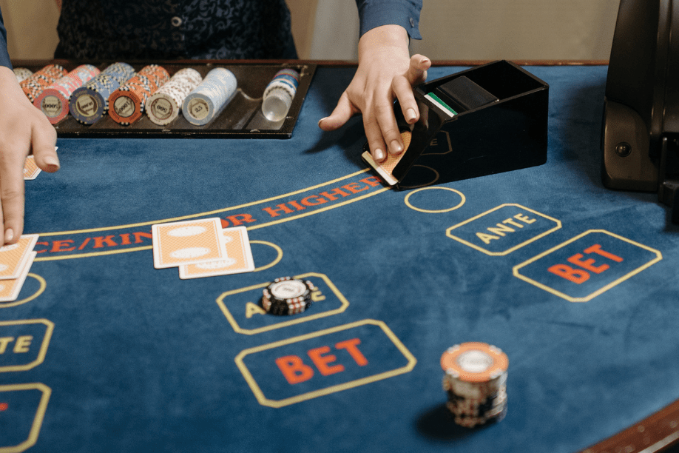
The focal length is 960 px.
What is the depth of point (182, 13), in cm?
122.6
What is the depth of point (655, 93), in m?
0.83
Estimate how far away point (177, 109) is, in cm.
101.4
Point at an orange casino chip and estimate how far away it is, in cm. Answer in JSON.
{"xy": [474, 362], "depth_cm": 57.4}
